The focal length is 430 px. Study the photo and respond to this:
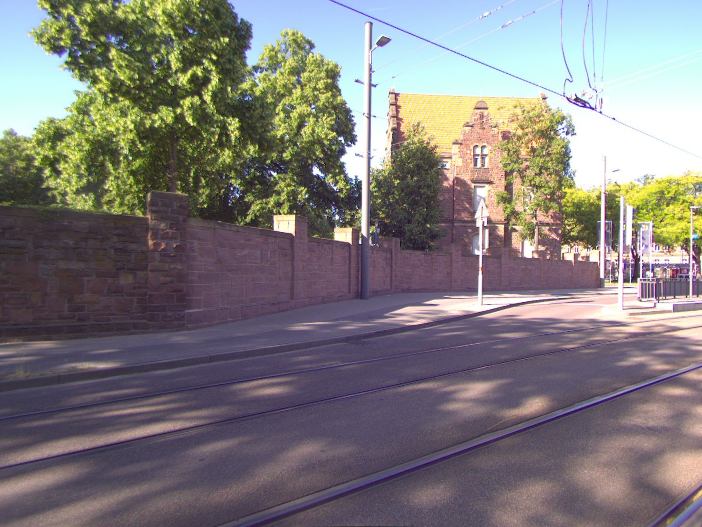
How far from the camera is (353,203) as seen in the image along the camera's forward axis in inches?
1455

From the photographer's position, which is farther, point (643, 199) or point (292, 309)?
point (643, 199)

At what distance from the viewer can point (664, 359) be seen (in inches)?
278

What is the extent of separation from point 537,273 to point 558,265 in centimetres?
324

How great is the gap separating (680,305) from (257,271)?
16.8 meters

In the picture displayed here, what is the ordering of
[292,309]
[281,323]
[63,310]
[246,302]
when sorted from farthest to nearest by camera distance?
1. [292,309]
2. [246,302]
3. [281,323]
4. [63,310]

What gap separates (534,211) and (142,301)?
4219cm

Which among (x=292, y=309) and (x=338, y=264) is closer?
(x=292, y=309)

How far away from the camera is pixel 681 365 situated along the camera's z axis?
264 inches

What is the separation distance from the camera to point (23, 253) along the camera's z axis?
796 cm

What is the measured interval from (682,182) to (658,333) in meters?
47.1

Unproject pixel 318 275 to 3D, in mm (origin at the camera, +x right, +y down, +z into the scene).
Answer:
(-1089, 383, 14633)

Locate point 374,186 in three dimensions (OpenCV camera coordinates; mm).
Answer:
(1497, -4703, 27458)

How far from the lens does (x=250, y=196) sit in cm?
3315

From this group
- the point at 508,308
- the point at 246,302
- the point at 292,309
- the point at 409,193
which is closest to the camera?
the point at 246,302

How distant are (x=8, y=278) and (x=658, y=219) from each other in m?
57.0

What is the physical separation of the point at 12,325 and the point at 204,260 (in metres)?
3.49

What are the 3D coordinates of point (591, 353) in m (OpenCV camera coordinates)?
(4.30, 1.55, 7.55)

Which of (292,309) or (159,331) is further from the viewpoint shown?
(292,309)

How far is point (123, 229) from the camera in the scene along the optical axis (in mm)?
8742

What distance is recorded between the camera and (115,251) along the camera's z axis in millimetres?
8669

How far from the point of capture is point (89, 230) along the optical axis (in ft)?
27.9

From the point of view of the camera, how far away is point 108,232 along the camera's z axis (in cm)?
863
